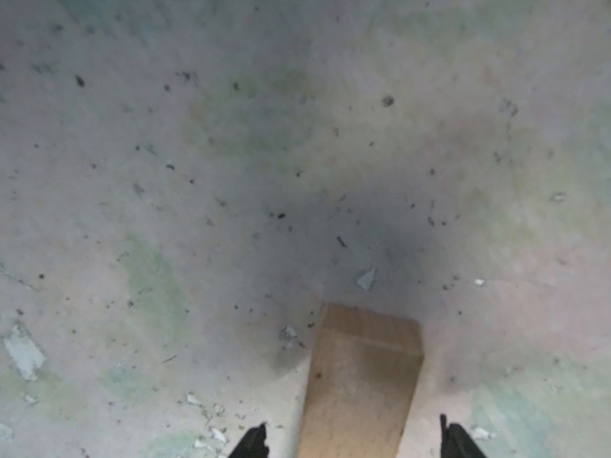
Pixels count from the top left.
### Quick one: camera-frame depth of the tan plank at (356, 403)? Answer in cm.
From where the picture was taken, the tan plank at (356, 403) is about 8.7 centimeters away.

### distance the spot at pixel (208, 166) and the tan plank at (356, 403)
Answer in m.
distance from the spot at pixel (208, 166) to the tan plank at (356, 403) is roughly 0.073 meters

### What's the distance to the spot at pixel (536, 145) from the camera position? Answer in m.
Measured from the camera, the spot at pixel (536, 145) is 0.077 meters away.

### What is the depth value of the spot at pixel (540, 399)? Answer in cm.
The z-distance from the camera to the spot at pixel (540, 399) is 9.4 centimeters.

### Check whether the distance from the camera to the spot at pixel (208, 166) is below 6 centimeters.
No

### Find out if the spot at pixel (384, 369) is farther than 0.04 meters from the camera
Yes

